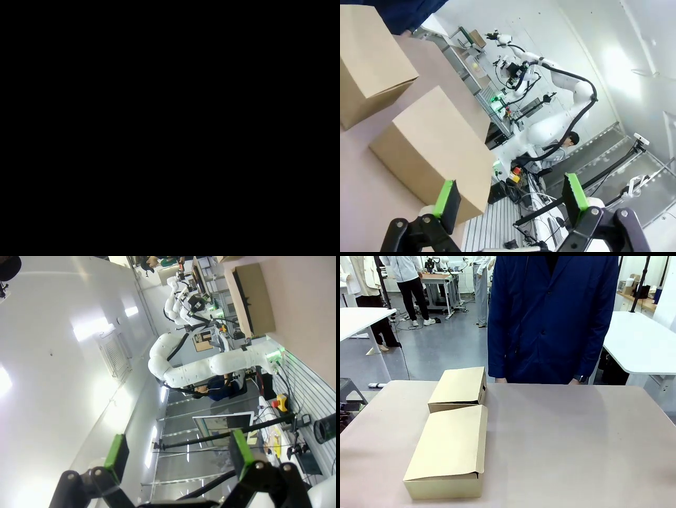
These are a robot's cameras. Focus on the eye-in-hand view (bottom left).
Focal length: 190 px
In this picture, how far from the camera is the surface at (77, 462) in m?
1.69 m

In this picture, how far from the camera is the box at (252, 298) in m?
0.55 m

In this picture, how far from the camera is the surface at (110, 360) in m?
2.90 m

